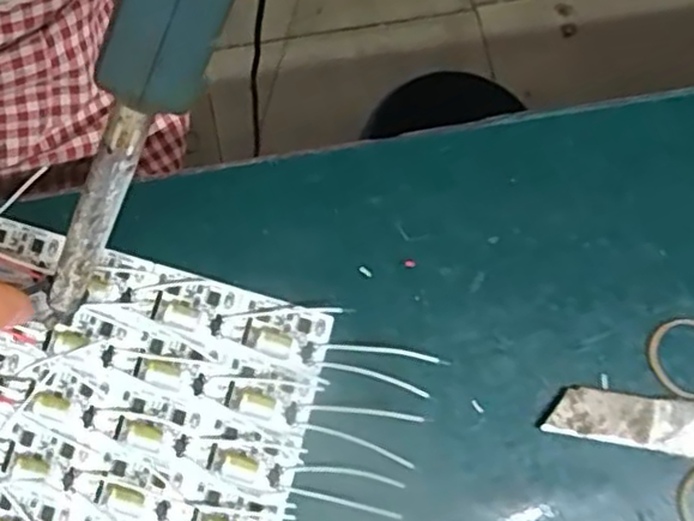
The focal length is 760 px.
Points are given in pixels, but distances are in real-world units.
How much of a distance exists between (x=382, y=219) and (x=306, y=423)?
8.3cm

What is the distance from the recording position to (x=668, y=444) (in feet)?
1.002

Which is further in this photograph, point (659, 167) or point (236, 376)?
point (659, 167)

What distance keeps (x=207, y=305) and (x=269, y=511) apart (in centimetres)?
7.5

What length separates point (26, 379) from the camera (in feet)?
0.856

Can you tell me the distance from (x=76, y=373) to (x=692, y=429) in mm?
221

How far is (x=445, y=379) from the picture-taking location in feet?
0.957

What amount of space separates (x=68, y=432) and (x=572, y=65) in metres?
1.004

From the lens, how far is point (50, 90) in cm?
36.1

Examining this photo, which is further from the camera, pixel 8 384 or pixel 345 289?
pixel 345 289

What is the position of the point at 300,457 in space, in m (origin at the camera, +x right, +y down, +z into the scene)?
(-0.019, 0.070, 0.276)

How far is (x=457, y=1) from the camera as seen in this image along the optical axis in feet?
3.733

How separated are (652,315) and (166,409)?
185mm

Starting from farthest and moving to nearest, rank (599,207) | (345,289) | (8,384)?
(599,207) → (345,289) → (8,384)

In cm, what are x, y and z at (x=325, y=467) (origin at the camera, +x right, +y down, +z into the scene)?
(-1.0, 7.3, 27.8)

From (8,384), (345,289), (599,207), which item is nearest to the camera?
(8,384)

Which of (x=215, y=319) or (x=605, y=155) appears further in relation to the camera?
(x=605, y=155)

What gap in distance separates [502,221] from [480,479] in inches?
3.80

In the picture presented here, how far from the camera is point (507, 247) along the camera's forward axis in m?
0.313

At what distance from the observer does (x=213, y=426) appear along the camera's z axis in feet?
0.895

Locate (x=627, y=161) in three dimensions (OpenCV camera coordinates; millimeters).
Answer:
(106, -40, 330)

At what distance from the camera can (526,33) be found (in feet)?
3.703

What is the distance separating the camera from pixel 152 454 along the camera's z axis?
0.265 m
